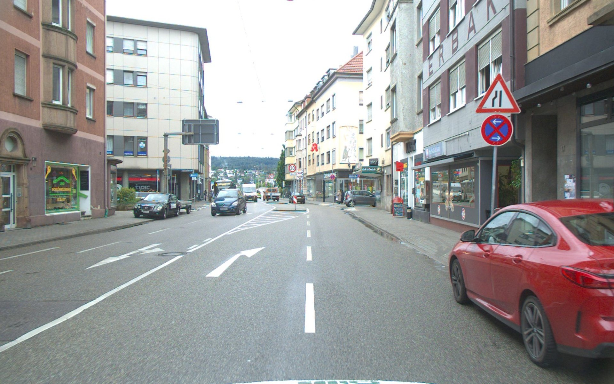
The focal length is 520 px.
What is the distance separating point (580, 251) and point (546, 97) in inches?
292

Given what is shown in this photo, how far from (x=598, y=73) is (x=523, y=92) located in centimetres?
214

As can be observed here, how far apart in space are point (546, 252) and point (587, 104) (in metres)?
6.63

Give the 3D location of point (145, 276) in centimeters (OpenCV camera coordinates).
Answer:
(-295, 148, 913)

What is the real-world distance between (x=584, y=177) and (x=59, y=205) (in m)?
22.7

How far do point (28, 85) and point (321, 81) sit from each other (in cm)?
5418

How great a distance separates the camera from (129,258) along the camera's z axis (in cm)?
1175

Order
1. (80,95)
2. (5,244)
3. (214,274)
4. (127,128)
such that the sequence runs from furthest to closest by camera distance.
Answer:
1. (127,128)
2. (80,95)
3. (5,244)
4. (214,274)

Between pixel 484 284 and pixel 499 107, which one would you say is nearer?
pixel 484 284

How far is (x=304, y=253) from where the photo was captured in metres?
12.6

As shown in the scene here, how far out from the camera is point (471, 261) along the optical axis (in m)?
6.87

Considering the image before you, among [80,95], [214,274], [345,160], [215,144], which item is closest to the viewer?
[214,274]

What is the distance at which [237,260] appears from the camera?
37.2 feet

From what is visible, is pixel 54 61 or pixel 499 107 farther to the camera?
pixel 54 61

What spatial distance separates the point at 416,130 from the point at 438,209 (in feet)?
19.9

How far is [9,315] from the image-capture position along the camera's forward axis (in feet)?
20.8

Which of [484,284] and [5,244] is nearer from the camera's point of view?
[484,284]

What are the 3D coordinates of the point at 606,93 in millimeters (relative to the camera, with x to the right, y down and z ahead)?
(5302, -1630, 9300)

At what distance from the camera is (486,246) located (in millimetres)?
6388

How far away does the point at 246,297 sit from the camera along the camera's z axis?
24.5 ft

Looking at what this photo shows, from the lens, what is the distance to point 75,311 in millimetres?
6516

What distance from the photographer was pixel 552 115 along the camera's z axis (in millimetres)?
12308

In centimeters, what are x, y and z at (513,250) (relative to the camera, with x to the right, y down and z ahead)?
(214, 63, 549)
